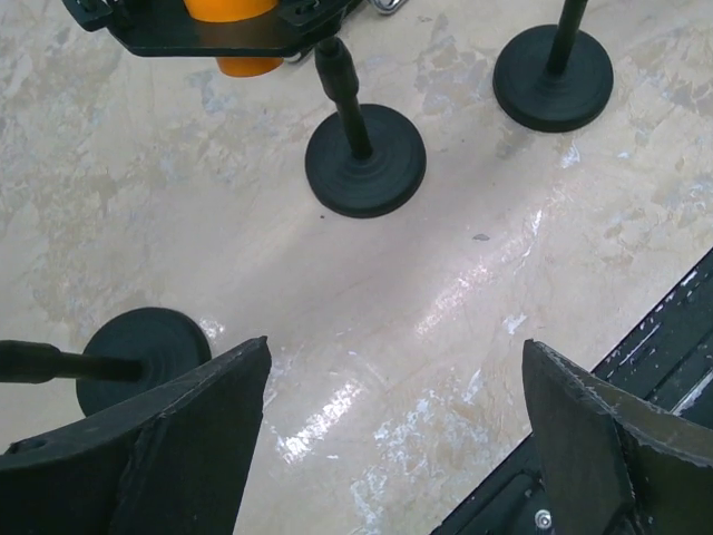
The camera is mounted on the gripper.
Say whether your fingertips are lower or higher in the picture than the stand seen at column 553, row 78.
In the picture, the fingertips appear lower than the stand seen at column 553, row 78.
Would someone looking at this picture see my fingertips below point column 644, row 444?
No.
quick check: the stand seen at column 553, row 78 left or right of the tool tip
Right, that's it.
